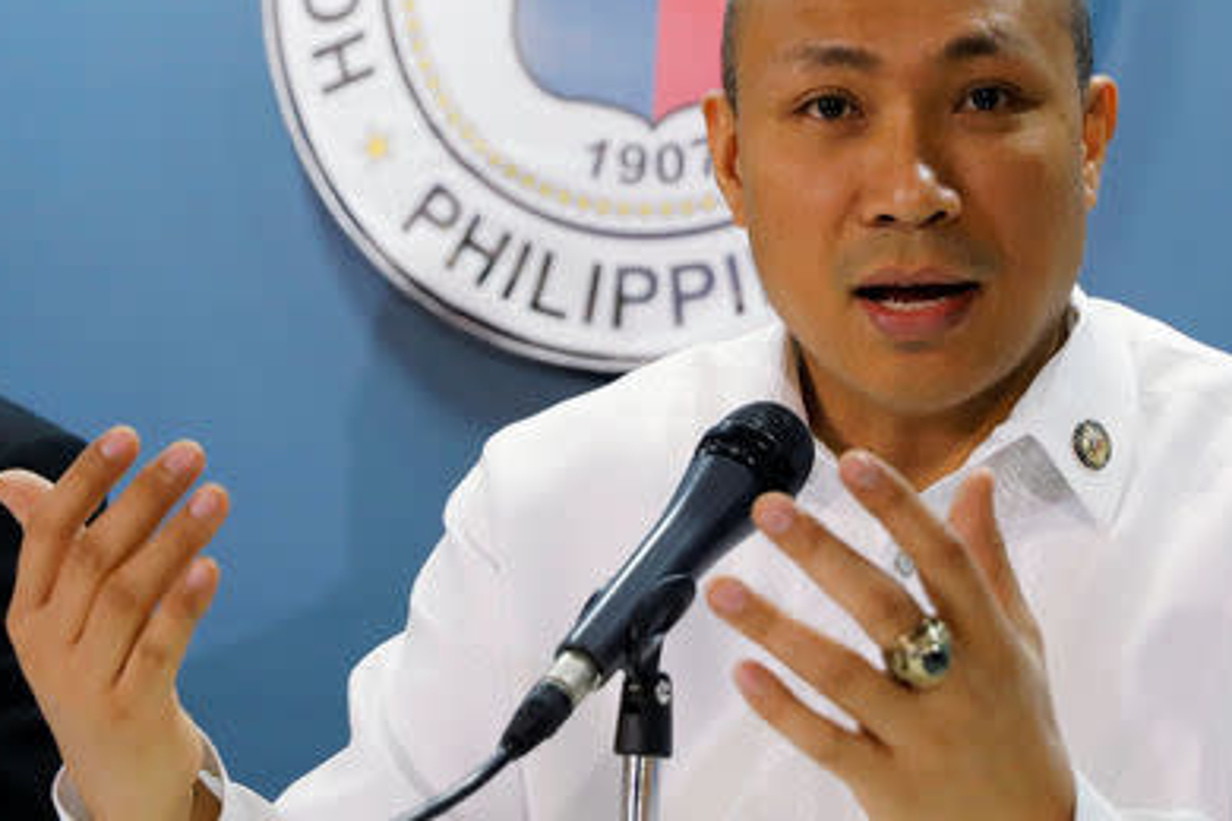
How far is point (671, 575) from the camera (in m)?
2.414
